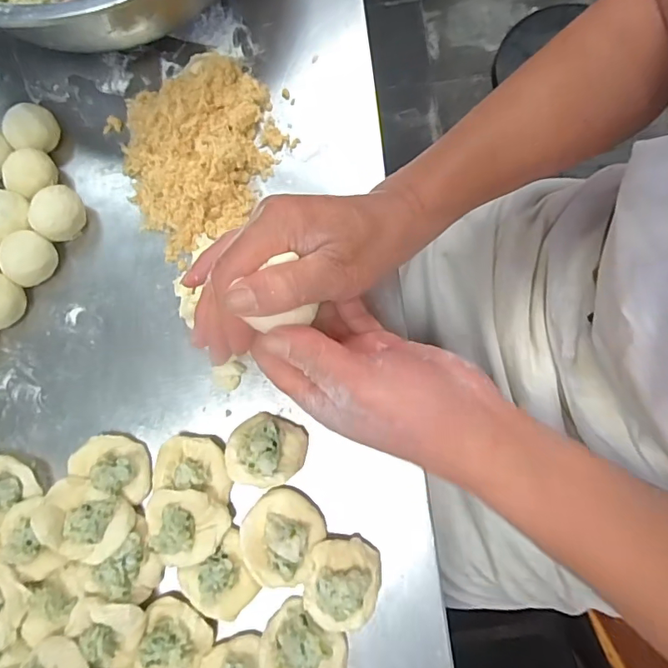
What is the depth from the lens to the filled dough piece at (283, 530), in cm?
32.9
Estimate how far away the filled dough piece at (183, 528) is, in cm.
33.0
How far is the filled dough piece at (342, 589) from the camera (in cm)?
31.9
